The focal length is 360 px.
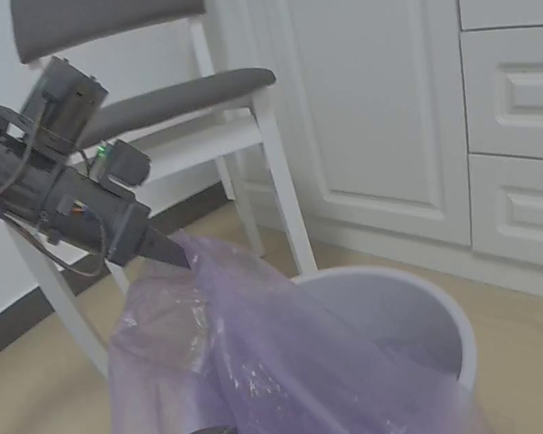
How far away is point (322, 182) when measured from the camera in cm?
79.1

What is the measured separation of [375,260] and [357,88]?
14.62 inches

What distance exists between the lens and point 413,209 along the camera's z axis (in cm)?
62.7

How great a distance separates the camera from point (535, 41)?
34.3 centimetres

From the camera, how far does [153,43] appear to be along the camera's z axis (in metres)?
1.07

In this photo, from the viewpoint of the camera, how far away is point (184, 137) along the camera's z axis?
462mm

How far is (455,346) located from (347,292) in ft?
0.44

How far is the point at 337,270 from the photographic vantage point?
35.3 cm

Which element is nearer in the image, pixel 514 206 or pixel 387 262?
pixel 514 206

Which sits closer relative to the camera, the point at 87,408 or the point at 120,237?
the point at 120,237

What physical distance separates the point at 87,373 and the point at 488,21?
38.32 inches

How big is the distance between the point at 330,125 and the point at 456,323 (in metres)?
0.53

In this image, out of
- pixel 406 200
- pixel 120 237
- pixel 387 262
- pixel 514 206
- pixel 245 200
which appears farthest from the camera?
pixel 245 200

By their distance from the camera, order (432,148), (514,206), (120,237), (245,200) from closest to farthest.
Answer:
(120,237)
(514,206)
(432,148)
(245,200)

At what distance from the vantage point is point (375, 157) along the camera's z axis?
0.64 m

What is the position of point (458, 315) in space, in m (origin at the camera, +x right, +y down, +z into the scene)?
(0.140, 0.076, 0.242)

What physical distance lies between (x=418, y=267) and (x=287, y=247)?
1.228 feet

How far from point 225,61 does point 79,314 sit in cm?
65.3

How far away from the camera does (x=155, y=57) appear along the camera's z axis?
42.65 inches

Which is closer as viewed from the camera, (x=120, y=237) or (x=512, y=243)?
(x=120, y=237)

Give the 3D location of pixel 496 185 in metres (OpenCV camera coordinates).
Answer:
(0.335, -0.055, 0.471)

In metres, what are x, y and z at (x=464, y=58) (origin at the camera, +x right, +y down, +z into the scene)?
(0.252, -0.230, 0.430)

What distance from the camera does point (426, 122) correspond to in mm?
527
